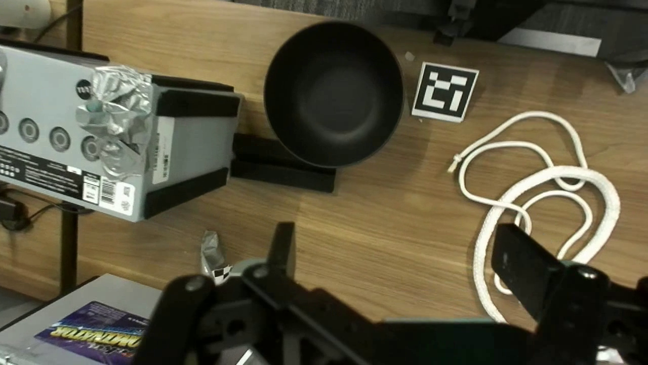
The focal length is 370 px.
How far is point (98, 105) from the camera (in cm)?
33.6
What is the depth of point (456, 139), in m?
0.490
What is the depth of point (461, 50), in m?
0.465
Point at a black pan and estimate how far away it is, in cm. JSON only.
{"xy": [334, 79], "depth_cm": 48.8}
